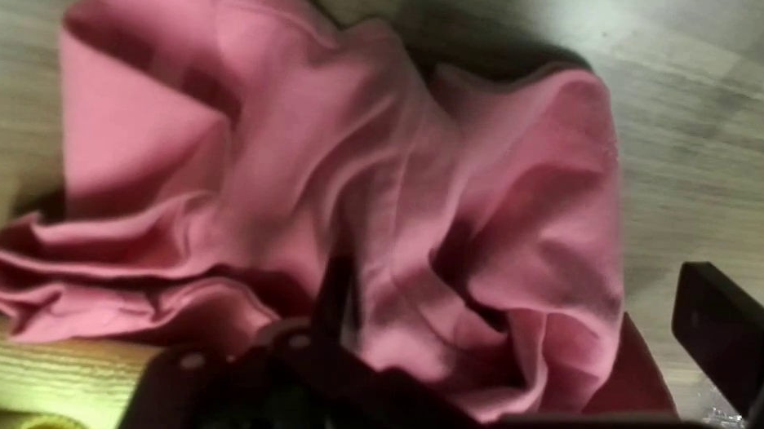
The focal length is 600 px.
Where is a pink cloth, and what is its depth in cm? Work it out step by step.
Position in the image: (269, 149)
Endpoints: (64, 142), (617, 235)
Size in pixels = √((617 - 64)² + (235 - 142)²) = 561 px
True size ≈ 13.2 cm
Distance = focal length × true size / size in pixels = 600 × 13.2 / 561 = 14.1 cm
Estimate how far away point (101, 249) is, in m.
0.142
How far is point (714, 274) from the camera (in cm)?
14.6
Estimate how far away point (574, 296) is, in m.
0.153
